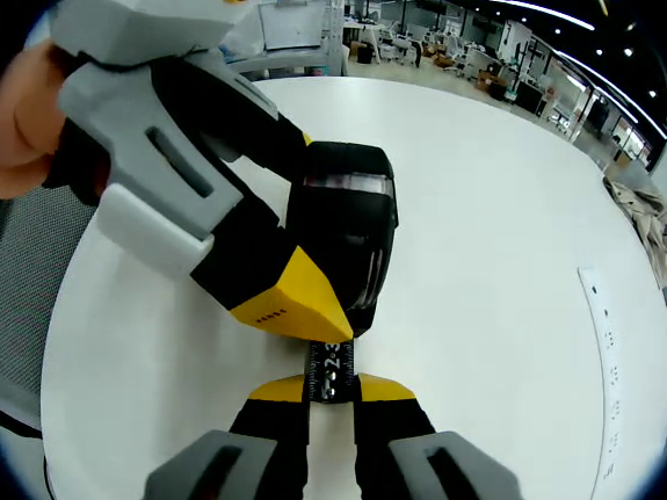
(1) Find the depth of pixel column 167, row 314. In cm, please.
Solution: 13.9 centimeters
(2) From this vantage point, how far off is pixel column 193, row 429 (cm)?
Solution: 9.9 centimeters
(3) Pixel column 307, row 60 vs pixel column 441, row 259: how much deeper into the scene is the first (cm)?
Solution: 54.1 centimeters
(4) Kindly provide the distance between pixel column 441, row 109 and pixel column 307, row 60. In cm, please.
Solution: 65.1 centimeters
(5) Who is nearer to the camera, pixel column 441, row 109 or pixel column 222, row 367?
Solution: pixel column 222, row 367
